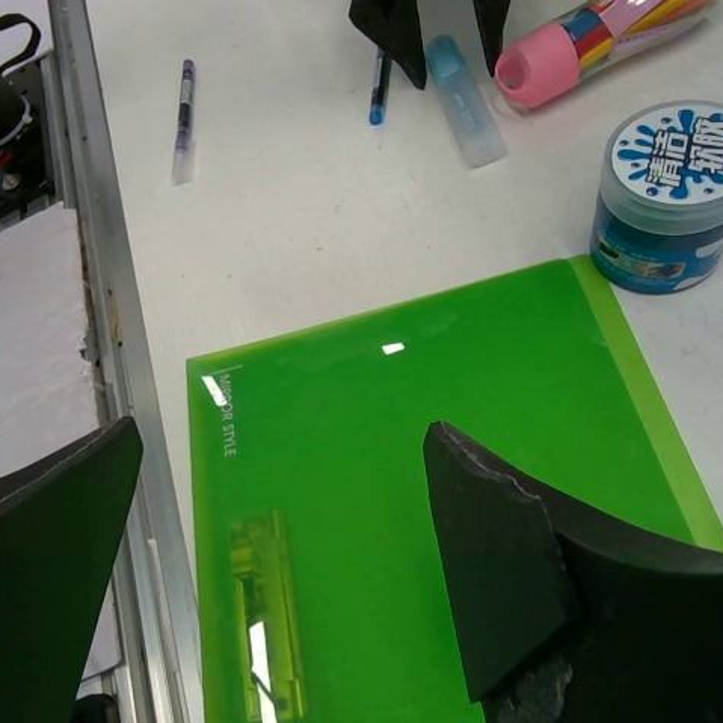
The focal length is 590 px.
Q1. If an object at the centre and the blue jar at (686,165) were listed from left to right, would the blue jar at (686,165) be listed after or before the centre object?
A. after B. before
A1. A

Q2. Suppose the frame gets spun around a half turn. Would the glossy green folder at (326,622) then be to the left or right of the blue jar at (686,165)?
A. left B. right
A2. B

